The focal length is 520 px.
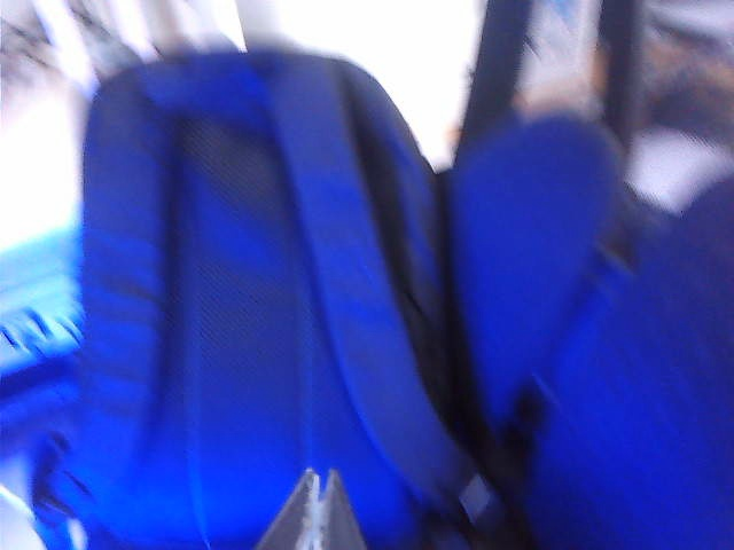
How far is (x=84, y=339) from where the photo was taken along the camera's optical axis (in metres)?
0.431

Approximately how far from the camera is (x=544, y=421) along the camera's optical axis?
0.412m

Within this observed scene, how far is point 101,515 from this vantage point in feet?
1.486

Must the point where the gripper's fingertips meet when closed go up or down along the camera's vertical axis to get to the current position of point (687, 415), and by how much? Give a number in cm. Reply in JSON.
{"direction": "down", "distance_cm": 4.4}

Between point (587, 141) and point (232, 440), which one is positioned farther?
point (232, 440)

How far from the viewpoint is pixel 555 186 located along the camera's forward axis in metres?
0.355

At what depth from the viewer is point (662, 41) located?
0.813 meters

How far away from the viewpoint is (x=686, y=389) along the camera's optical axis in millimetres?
298

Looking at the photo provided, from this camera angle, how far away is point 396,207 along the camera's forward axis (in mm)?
422

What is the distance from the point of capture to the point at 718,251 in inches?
10.78

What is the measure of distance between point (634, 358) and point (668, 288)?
0.051 metres

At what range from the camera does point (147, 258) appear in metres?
0.427

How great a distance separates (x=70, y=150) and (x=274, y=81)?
1.157 ft

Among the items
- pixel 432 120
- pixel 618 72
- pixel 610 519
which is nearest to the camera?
pixel 610 519

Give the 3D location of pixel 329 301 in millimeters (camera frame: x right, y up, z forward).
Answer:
(-35, -23, 417)

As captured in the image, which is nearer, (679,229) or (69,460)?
(679,229)

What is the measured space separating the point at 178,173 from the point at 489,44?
306 millimetres

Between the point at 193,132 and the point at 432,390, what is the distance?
29.7cm

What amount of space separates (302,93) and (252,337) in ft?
0.661

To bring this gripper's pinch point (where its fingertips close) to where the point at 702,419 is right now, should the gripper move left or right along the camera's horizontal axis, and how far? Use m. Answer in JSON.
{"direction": "right", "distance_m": 0.193}

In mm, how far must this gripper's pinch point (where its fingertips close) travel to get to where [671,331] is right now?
273

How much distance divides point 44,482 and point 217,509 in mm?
155

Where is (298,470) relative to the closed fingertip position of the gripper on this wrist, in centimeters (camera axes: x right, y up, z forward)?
(-5.4, -12.8, 34.3)

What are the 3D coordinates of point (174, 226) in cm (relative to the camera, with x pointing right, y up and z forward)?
(-16.5, 3.9, 43.4)

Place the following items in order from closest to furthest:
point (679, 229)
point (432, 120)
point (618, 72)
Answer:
point (679, 229) → point (618, 72) → point (432, 120)

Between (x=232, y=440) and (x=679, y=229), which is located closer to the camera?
(x=679, y=229)

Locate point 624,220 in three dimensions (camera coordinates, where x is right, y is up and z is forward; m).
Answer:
(0.158, 0.033, 0.331)
